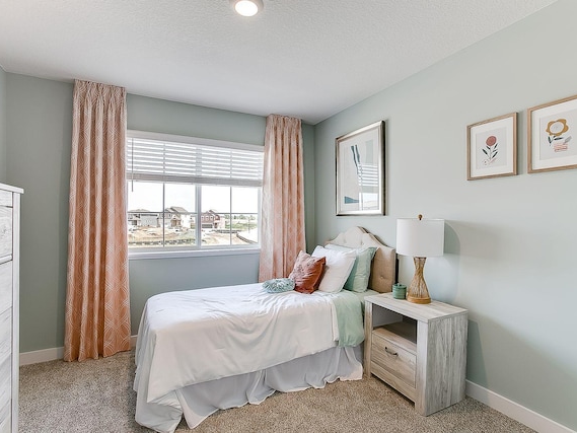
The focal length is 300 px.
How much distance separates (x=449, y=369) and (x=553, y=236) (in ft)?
3.54

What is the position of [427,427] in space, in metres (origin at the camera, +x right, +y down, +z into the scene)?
(0.87, 1.31, 1.83)

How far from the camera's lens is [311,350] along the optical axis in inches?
89.6

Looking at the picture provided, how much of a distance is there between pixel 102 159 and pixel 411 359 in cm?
318

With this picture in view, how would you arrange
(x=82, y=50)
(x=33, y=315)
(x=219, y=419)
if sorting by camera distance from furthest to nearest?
(x=33, y=315) → (x=82, y=50) → (x=219, y=419)

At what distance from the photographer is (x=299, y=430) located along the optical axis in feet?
6.01

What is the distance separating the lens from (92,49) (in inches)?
91.4

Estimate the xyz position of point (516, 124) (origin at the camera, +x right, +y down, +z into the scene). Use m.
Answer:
(1.48, -0.60, 1.89)

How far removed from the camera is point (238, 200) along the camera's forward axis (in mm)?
3767

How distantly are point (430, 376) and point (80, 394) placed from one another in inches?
97.9

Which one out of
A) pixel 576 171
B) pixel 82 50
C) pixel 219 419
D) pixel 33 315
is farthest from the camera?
pixel 33 315

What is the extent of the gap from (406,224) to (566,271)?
3.09ft

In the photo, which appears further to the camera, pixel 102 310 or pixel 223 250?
pixel 223 250

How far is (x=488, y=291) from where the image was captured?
81.1 inches

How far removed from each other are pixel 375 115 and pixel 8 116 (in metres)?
3.38

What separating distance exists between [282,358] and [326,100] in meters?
2.57

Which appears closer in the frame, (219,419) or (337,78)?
(219,419)

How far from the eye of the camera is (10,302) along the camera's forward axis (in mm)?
1481

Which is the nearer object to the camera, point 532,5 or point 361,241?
point 532,5

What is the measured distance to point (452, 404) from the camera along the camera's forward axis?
2.04 meters

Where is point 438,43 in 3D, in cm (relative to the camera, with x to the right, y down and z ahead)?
(109, -126, 214)

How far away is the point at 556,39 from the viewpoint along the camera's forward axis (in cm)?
171

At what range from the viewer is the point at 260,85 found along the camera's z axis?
289cm
